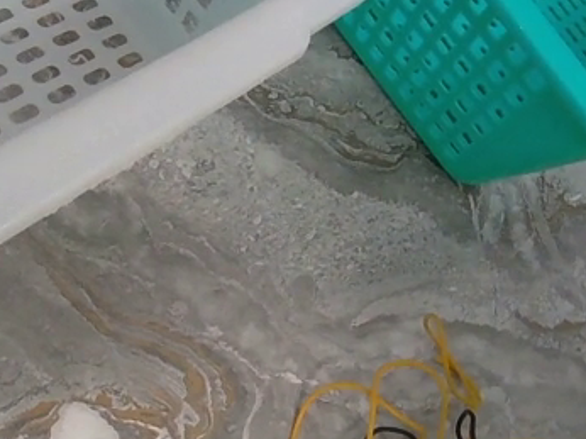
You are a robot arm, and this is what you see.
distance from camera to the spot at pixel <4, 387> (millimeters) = 210
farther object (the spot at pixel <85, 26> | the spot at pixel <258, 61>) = spot at pixel <85, 26>
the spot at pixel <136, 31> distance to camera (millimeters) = 267
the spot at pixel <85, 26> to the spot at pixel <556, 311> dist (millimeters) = 235
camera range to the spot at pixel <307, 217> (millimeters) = 272
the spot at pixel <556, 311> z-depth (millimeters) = 301
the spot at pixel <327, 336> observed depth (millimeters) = 256
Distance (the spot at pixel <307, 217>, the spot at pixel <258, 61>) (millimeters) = 119
